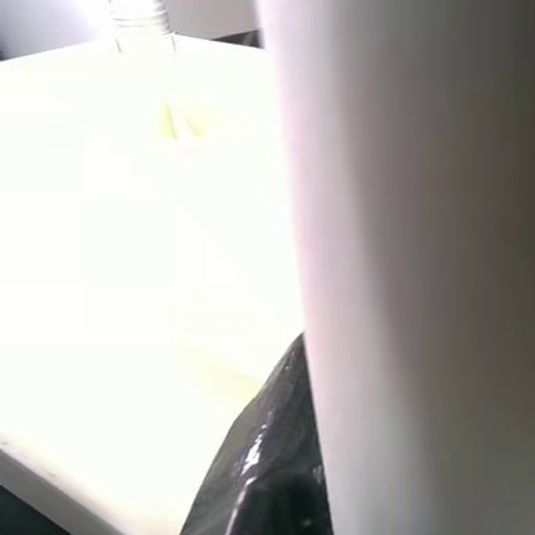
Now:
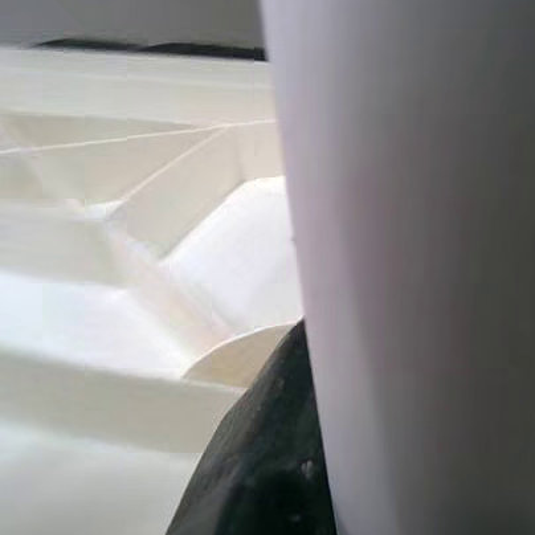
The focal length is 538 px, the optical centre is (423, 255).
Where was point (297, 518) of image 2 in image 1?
on the gripper
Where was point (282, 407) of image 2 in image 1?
on the gripper
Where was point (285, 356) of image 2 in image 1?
on the gripper
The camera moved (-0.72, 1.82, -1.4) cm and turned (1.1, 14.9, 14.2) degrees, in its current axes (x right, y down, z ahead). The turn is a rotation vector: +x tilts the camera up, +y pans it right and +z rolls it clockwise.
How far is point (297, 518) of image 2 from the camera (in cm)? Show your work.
Match in image 1: it moves with the camera, so can't triangulate
Depth ≈ 5.8 cm
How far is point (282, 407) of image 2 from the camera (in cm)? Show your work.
Match in image 1: it moves with the camera, so can't triangulate
Depth ≈ 6.2 cm
